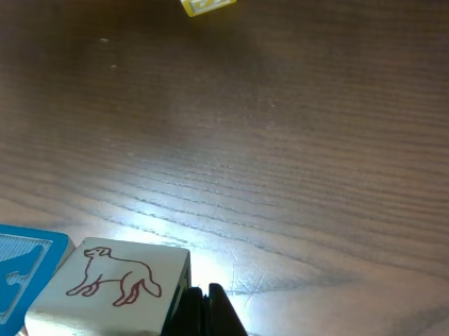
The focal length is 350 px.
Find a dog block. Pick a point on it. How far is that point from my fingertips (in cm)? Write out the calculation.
Where the fingertips would meet: at (195, 315), depth: about 9.5 cm
Dog block: at (103, 307), depth: about 7.9 cm
Forward = object depth - fingertip depth = 7.9 - 9.5 = -1.6 cm
Right of the fingertips: about -2.1 cm
Down from the fingertips: about -0.8 cm
Straight-line distance = sqrt(forward^2 + right^2 + down^2) = sqrt((-1.6)^2 + (-2.1)^2 + (-0.8)^2) = 2.8 cm
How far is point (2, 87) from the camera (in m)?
0.24
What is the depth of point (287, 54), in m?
0.21
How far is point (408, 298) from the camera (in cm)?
22.4
